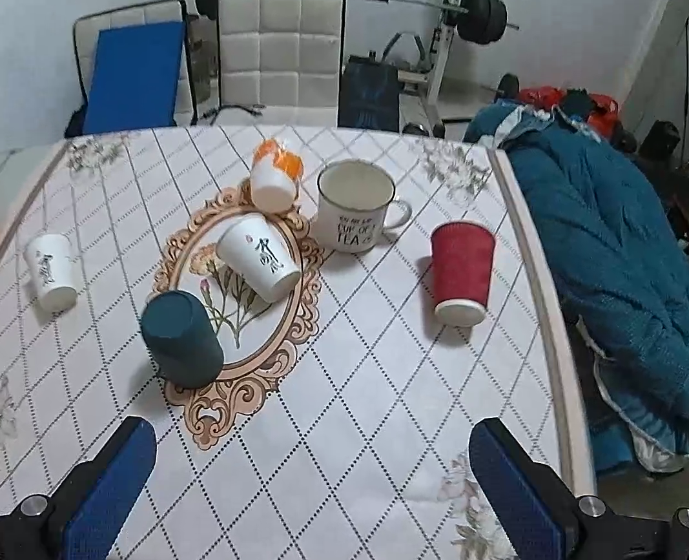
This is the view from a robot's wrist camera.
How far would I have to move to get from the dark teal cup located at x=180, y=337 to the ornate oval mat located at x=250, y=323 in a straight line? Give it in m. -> about 0.131 meters
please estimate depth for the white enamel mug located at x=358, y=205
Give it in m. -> about 0.452 meters
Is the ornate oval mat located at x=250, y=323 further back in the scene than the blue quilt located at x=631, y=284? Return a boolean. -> false
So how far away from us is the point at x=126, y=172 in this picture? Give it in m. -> about 0.571 meters
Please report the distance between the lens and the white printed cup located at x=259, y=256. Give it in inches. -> about 16.8 inches
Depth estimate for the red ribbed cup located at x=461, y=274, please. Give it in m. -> about 0.438 meters
